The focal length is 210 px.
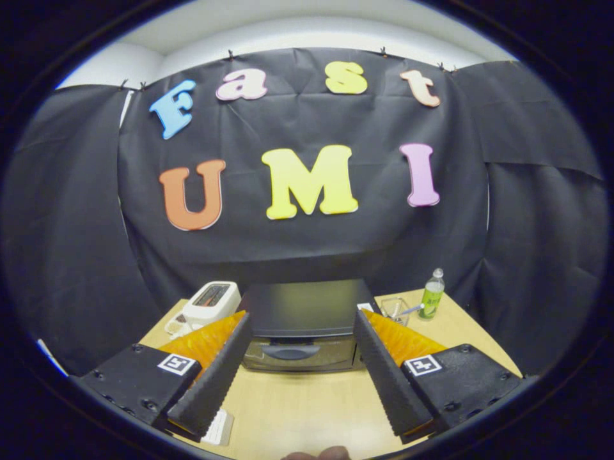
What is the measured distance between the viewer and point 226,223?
73.5cm

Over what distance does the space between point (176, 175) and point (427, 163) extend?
1063mm

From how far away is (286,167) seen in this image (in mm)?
736

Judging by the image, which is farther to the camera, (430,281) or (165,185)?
(165,185)

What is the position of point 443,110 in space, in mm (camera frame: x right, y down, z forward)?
(702, -713, 688)

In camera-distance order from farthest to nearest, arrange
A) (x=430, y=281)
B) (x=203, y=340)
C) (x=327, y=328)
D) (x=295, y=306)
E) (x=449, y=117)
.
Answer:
(x=449, y=117), (x=430, y=281), (x=295, y=306), (x=327, y=328), (x=203, y=340)

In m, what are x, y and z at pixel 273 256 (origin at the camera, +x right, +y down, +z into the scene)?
(-0.124, 0.112, 0.751)

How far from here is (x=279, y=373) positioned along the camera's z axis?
1.247 ft

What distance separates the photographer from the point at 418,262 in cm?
78.9

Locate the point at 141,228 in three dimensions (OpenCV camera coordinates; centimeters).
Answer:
(-73.7, -1.2, 69.1)

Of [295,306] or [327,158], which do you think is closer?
[295,306]

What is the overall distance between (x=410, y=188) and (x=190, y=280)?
1.006 metres

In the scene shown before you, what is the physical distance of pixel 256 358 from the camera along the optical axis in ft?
1.151

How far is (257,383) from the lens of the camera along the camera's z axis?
1.126ft

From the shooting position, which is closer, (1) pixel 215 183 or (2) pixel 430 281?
(2) pixel 430 281

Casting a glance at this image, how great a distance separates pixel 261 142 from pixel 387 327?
0.800m

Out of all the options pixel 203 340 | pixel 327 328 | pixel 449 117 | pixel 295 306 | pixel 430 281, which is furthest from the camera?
pixel 449 117

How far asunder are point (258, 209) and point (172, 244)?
1.352ft

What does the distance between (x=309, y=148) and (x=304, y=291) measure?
23.18 inches

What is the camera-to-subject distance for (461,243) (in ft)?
2.559

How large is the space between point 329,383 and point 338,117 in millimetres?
1020

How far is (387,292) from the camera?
795 mm

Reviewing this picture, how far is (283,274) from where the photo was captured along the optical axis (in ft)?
2.495
